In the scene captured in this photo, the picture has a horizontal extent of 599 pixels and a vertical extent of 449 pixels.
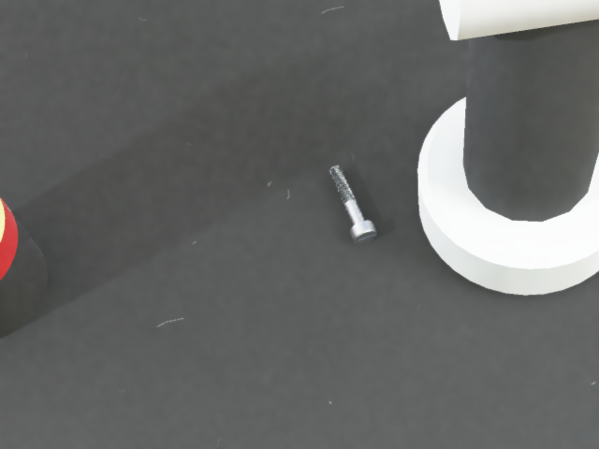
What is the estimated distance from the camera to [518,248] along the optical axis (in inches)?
16.71

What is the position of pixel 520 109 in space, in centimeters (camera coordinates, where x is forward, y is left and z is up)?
(36.0, -7.9, 4.1)

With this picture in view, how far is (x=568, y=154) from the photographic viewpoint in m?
0.385

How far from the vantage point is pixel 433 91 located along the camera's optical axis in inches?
20.02

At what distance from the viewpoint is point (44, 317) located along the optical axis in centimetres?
47.4

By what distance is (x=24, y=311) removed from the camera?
46.9 cm

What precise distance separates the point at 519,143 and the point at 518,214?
0.179ft

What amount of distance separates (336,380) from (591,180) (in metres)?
0.138

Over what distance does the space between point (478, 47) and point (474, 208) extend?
101 mm

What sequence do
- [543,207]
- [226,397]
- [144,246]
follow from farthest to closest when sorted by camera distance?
[144,246] > [226,397] > [543,207]

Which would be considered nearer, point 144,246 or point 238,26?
point 144,246

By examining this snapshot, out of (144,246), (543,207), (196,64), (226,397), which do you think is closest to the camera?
(543,207)

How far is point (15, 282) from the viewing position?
1.483ft

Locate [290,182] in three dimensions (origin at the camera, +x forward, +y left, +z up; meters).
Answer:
(0.493, 0.004, 0.020)

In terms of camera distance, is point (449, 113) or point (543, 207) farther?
point (449, 113)

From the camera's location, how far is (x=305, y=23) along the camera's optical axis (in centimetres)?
53.8

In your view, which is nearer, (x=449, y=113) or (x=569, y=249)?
(x=569, y=249)

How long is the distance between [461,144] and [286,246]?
0.095 m

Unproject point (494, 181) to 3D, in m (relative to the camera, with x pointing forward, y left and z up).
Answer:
(0.412, -0.079, 0.018)

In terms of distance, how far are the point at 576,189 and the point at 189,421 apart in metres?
0.192

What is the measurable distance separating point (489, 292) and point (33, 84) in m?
0.265

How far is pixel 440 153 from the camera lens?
0.450 meters

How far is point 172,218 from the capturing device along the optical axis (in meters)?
0.492
